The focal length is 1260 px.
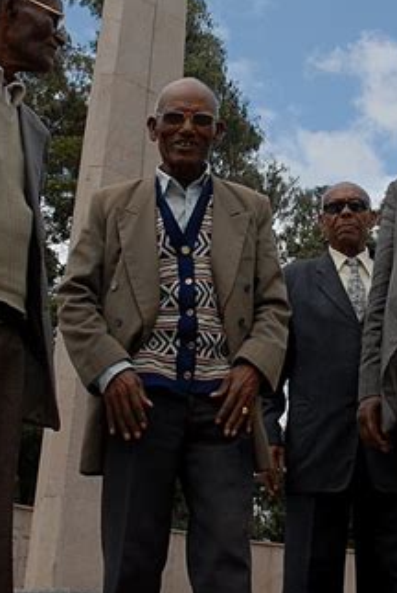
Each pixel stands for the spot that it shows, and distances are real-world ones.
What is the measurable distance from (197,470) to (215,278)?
1.71ft

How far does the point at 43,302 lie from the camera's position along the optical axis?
3.30 metres

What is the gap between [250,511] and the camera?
11.2 feet

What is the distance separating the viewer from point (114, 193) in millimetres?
3616

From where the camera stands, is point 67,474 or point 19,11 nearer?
point 19,11

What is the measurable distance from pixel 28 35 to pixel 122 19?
790 centimetres

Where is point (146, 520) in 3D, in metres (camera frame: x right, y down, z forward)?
(-0.13, 0.57, 3.30)

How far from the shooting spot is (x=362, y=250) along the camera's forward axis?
4769mm

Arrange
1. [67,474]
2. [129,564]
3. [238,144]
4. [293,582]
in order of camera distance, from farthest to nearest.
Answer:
1. [238,144]
2. [67,474]
3. [293,582]
4. [129,564]

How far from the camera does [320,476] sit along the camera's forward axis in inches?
168

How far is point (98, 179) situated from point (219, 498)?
7.61 meters

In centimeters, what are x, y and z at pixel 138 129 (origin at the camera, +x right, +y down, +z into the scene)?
(-53, -147, 1104)

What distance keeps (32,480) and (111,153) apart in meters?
11.3

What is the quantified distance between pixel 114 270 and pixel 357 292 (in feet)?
4.51

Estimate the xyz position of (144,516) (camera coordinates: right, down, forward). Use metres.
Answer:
(-0.14, 0.56, 3.30)

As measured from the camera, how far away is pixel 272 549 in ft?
43.0

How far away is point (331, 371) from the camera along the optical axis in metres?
4.41

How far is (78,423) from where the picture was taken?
34.0 ft

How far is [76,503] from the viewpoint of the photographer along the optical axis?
10.3 meters

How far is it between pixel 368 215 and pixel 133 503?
6.17 ft

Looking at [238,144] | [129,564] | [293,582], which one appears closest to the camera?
[129,564]

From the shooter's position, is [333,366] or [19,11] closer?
[19,11]

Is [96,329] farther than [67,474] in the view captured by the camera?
No
